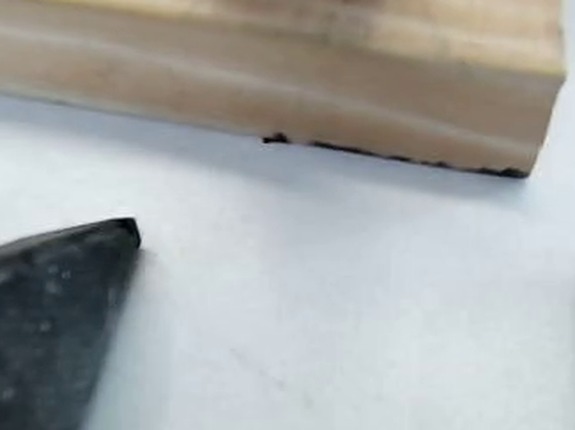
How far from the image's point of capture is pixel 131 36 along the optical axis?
11.1cm

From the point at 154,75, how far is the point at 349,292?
0.062 m

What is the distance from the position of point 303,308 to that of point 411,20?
6.3 centimetres

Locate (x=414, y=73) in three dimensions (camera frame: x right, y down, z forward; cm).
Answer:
(2.5, -2.8, 10.2)

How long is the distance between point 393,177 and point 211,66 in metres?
0.044

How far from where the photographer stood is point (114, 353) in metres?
0.092

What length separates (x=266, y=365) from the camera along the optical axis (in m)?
0.093

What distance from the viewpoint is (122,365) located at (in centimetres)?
9.1

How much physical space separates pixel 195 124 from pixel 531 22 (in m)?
0.075

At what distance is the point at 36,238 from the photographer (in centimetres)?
7.9

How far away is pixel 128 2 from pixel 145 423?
7.7cm

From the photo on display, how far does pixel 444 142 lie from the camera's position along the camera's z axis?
0.108m

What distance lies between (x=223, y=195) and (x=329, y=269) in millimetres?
26

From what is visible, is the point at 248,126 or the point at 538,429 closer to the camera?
the point at 538,429

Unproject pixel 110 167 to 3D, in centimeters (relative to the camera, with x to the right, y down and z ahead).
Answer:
(-3.4, -0.9, 10.9)

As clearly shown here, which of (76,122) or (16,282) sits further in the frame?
(76,122)

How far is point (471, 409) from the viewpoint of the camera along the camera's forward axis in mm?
85

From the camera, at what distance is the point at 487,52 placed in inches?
4.08

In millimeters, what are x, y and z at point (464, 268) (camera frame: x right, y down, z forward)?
(34, 10, 100)

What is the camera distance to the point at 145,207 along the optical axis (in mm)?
102
